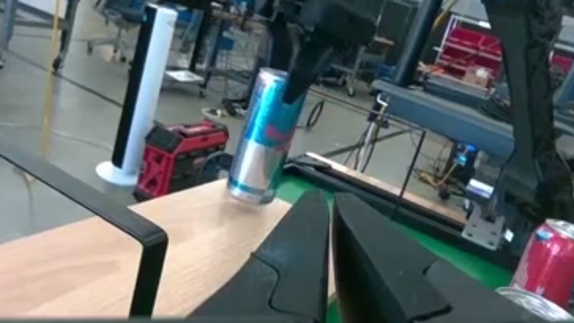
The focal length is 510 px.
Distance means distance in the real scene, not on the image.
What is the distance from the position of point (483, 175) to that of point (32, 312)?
2.134ft

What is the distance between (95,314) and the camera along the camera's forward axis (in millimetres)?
320

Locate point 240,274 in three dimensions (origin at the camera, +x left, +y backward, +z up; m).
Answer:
(0.006, -0.069, -0.015)

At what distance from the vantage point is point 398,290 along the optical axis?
6.6 centimetres

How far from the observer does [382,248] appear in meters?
0.078

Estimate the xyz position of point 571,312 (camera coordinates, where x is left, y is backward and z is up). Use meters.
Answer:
(-0.294, -0.539, -0.156)

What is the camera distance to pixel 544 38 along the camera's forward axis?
0.575m

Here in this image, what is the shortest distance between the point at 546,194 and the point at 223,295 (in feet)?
2.285

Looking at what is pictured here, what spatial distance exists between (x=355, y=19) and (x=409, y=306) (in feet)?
1.293

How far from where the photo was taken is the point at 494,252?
0.731m

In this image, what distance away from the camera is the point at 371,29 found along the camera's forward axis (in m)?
0.438

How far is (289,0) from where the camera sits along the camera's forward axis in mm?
482

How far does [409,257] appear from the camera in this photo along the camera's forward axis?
7.5 centimetres

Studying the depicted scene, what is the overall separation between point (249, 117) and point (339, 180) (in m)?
0.353

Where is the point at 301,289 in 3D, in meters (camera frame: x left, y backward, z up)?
(-0.002, -0.066, -0.016)

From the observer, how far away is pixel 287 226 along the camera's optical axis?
8.7 cm

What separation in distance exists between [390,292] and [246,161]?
0.457m
